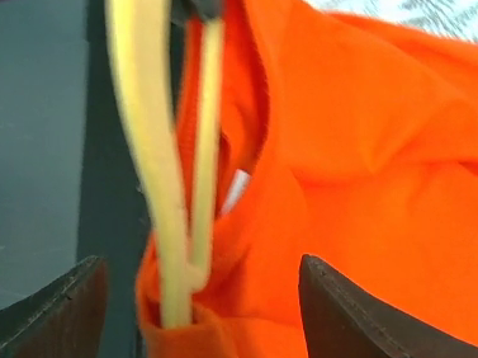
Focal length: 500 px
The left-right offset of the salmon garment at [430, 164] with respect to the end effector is 0.159 meters right.
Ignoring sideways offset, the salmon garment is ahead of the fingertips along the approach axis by 0.166 meters.
